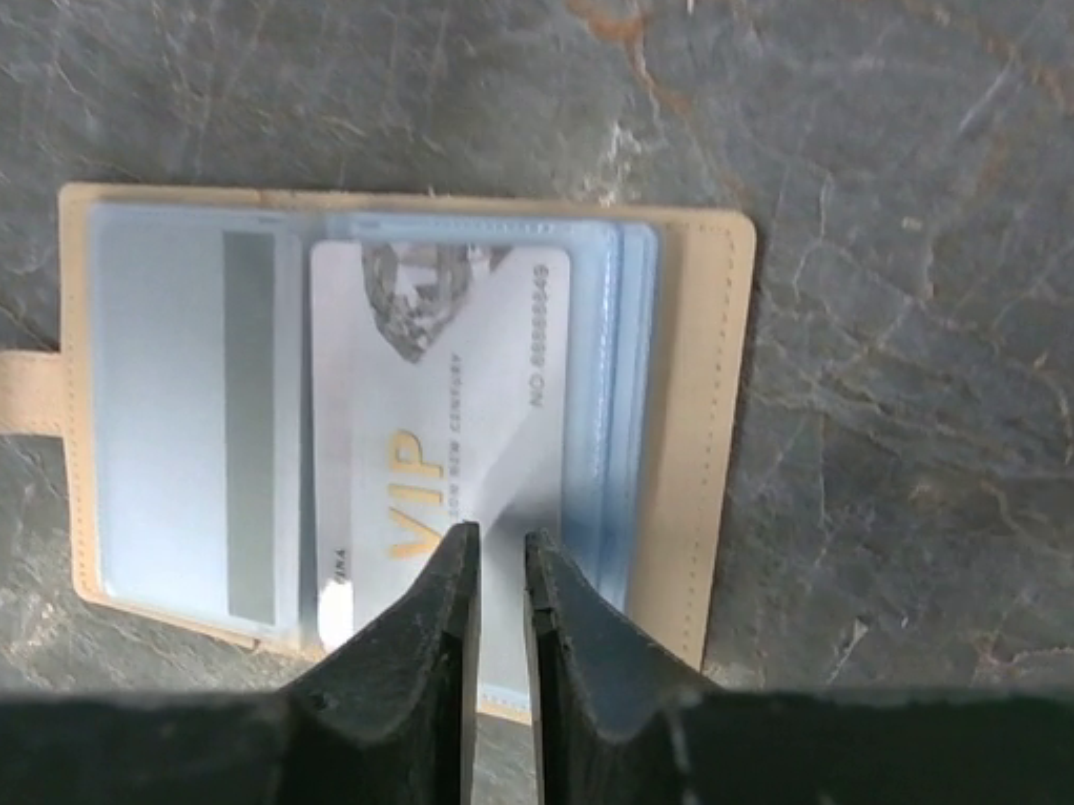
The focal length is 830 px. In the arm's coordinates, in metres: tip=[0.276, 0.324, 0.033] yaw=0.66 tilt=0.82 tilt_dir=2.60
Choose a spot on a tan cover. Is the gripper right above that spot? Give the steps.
Tan cover: at (17, 391)
Spot straight below the gripper: (517, 531)
Gap right in the image ≈ -0.138 m
Gap up in the image ≈ 0.024 m
Image right, in the arm's axes = (cos(yaw), sin(yaw)) = (cos(0.66), sin(0.66)) = (0.790, 0.613)
Image up, in the arm's axes = (-sin(yaw), cos(yaw)) = (-0.613, 0.790)
Move = gap right × image right + gap up × image up = -0.138 × (0.790, 0.613) + 0.024 × (-0.613, 0.790) = (-0.124, -0.066) m
Goal = tip + move = (0.276, 0.324) + (-0.124, -0.066) = (0.152, 0.258) m
Distance to move = √((-0.124)² + (-0.066)²) = 0.140 m
Lined up (within 0.02 m)? 0.140 ≥ 0.02, so no
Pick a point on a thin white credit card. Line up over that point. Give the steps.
Thin white credit card: at (438, 339)
Spot straight below the gripper: (517, 531)
Gap right in the image ≈ -0.016 m
Gap up in the image ≈ 0.036 m
Image right, in the arm's axes = (cos(yaw), sin(yaw)) = (cos(0.66), sin(0.66)) = (0.790, 0.613)
Image up, in the arm's axes = (-sin(yaw), cos(yaw)) = (-0.613, 0.790)
Move = gap right × image right + gap up × image up = -0.016 × (0.790, 0.613) + 0.036 × (-0.613, 0.790) = (-0.035, 0.019) m
Goal = tip + move = (0.276, 0.324) + (-0.035, 0.019) = (0.241, 0.343) m
Distance to move = √((-0.035)² + 0.019²) = 0.040 m
Already lined up (within 0.02 m)? 0.040 ≥ 0.02, so no
